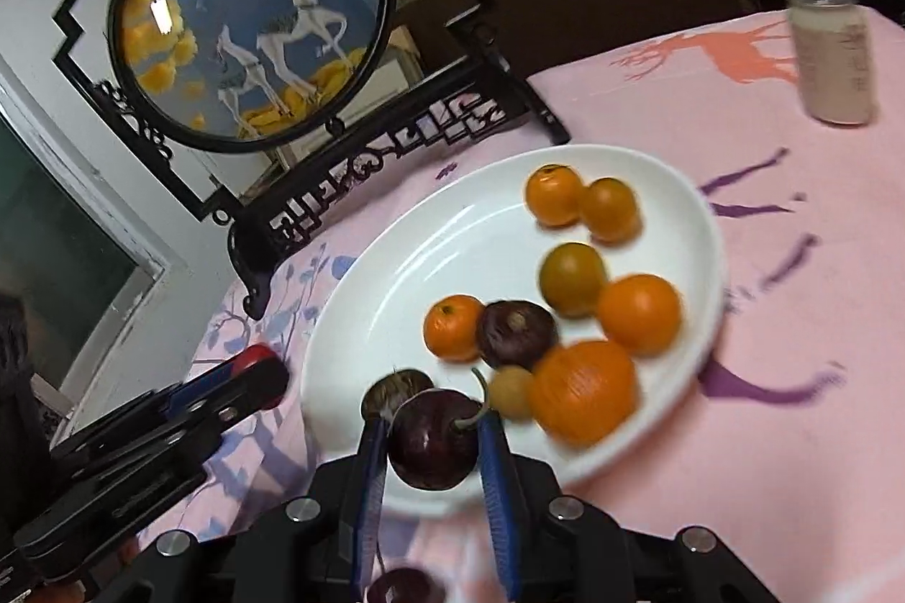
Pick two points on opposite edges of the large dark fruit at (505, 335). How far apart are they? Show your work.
Physical size ≈ 4.0 cm
Opposite edges: (475, 335), (557, 335)
Size in the image = 557 - 475 = 82 px
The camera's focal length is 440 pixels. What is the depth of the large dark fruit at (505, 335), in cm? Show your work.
Depth = focal length * physical size / size in the image = 440 * 4.0 / 82 = 21.5 cm
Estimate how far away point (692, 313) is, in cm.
16.7
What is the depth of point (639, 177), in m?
0.24
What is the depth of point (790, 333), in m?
0.15
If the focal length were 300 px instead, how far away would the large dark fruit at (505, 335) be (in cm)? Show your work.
Depth = focal length * physical size / size in the image = 300 * 4.0 / 82 = 14.6 cm
